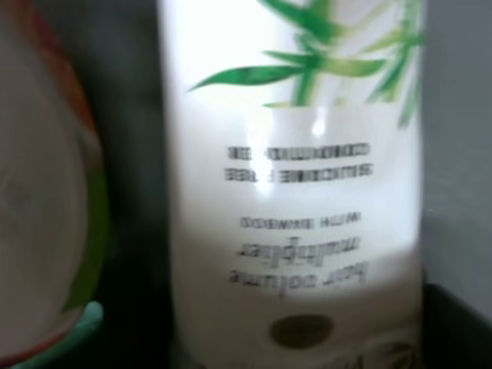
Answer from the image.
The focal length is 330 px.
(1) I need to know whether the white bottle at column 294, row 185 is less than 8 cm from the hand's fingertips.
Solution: Yes
